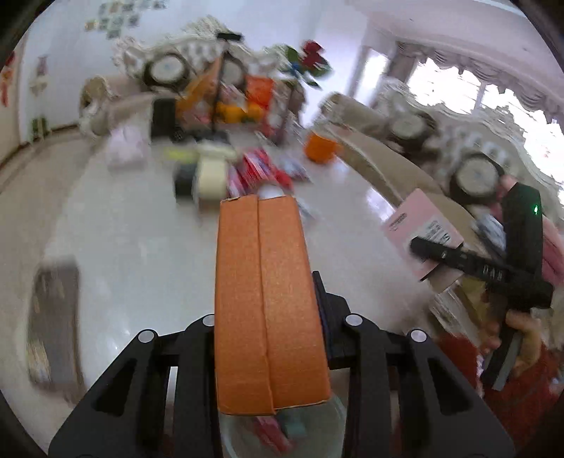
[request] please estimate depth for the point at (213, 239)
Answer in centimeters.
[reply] 27.6 centimeters
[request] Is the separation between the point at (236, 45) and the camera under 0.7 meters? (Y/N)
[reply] N
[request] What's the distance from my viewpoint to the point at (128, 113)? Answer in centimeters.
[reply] 103.8 centimeters
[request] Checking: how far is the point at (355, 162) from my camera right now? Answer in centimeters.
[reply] 114.0 centimeters
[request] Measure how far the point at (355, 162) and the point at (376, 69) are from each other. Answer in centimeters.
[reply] 280.0 centimeters
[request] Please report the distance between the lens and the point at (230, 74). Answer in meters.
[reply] 1.468 meters
